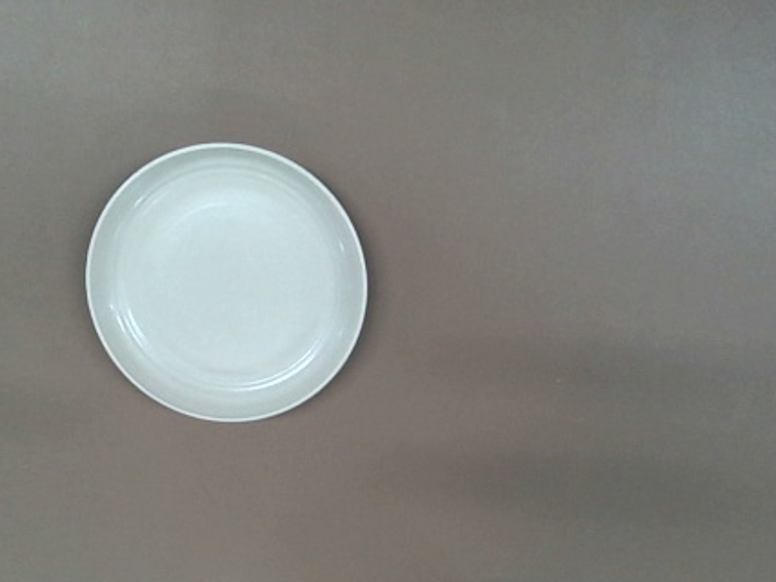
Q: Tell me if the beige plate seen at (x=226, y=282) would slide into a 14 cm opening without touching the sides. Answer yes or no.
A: no
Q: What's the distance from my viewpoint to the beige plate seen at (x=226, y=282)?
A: approximately 51.7 cm
